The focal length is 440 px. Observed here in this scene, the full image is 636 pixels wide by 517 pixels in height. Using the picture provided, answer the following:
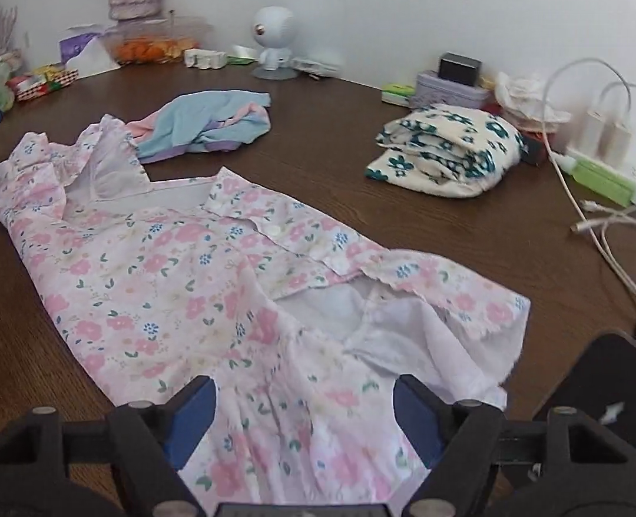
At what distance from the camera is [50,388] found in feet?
0.755

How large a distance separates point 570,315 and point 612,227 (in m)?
0.191

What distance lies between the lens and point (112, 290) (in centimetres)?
30.0

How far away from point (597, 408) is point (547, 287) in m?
0.187

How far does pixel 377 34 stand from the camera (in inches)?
26.60

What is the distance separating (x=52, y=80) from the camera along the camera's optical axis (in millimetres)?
721

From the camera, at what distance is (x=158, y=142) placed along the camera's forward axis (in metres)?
0.483

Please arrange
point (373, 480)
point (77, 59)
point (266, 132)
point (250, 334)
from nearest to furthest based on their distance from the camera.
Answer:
point (373, 480), point (250, 334), point (266, 132), point (77, 59)

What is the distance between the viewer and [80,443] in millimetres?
72

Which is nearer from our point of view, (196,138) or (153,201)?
(153,201)

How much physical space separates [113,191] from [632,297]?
0.499 meters

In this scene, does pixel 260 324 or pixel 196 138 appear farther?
pixel 196 138

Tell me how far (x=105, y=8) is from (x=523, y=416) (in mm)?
1546

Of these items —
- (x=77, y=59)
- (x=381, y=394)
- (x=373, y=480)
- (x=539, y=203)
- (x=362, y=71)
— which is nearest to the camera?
(x=373, y=480)

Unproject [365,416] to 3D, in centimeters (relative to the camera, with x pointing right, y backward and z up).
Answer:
(2.5, -21.7, -8.1)

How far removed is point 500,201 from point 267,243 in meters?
0.258

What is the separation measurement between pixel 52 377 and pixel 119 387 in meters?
0.054

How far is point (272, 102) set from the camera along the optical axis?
2.068ft

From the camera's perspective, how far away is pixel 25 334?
261 millimetres

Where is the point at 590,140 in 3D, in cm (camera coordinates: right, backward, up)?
(36.5, -49.2, 16.1)

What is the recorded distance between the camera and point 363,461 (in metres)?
0.197

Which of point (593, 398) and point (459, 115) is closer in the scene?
point (593, 398)

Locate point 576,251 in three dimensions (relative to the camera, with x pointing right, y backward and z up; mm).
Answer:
(252, -375, 9)
